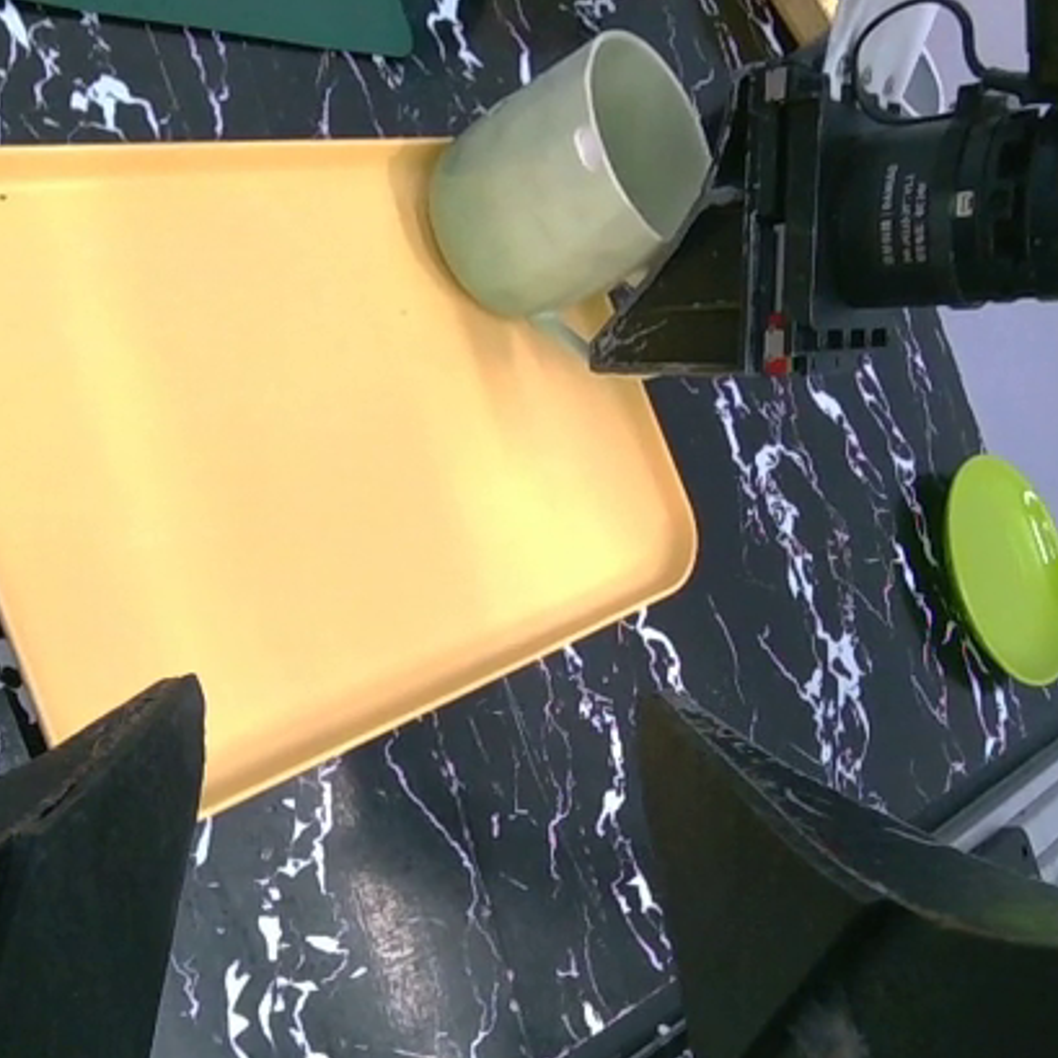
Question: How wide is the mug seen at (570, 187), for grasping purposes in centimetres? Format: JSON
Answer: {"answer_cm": 11.8}

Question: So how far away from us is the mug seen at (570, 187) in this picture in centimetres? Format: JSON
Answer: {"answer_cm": 36.0}

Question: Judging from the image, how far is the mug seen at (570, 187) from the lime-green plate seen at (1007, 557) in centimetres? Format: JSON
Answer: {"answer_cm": 46.5}

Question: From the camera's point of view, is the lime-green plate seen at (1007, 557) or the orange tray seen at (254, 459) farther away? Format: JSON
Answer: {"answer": "lime-green plate"}

